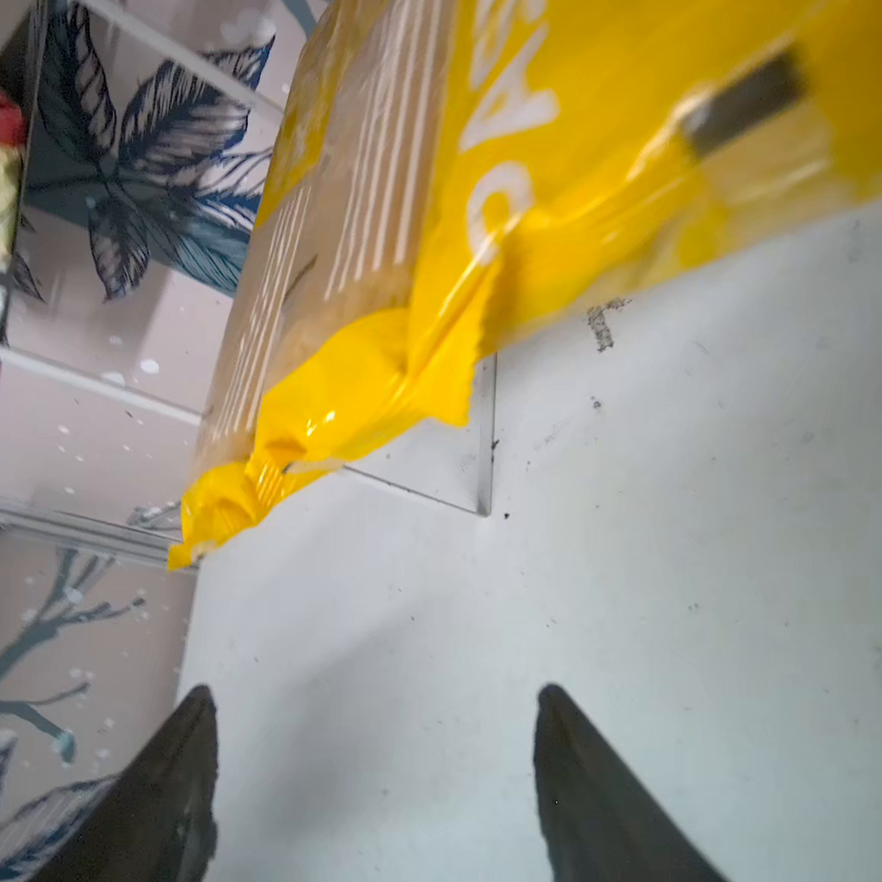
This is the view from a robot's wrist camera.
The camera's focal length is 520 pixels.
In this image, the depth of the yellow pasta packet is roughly 6.3 centimeters.
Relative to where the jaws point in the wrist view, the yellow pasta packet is 8.8 centimeters up.
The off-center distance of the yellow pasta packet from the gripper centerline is 2.2 centimeters to the right.
